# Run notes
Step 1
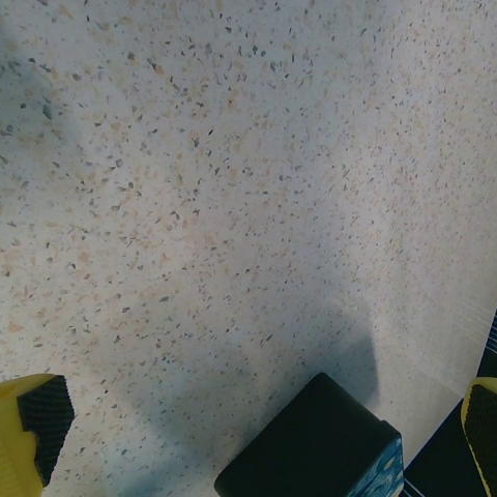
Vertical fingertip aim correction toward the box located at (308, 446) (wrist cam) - Down.
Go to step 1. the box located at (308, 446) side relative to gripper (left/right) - Right.
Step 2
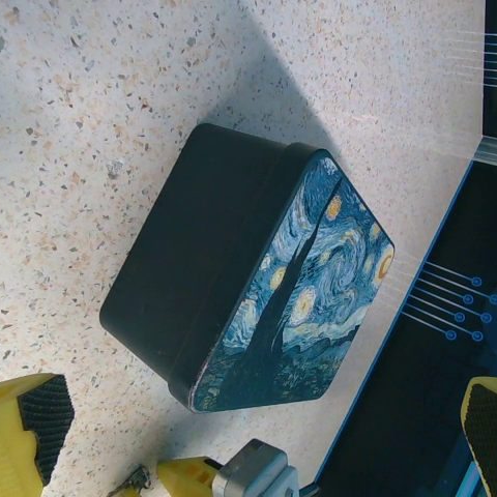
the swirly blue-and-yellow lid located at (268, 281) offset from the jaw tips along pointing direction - 85 millimeters.
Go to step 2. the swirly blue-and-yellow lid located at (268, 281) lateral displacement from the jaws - Right by 2 millimeters.
